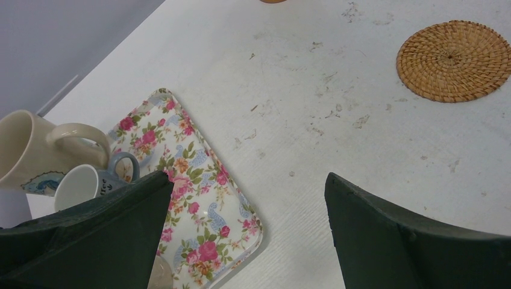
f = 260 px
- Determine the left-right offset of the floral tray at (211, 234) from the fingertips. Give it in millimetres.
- Left: 46 millimetres
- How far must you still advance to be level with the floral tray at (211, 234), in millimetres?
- Approximately 36 millimetres
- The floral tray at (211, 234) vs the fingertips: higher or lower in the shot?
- Lower
